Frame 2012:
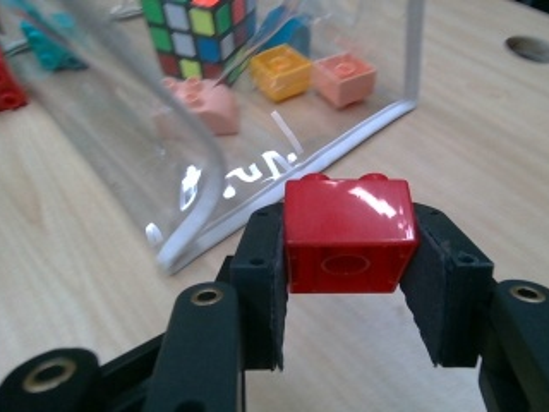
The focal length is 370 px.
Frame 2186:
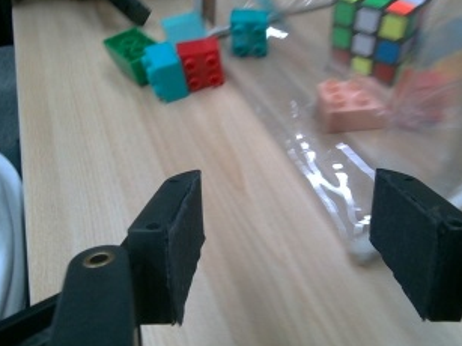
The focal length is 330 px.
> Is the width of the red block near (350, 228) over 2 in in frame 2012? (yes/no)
no
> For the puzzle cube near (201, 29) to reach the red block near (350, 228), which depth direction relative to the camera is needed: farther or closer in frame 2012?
closer
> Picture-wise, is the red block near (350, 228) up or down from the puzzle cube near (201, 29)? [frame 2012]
down
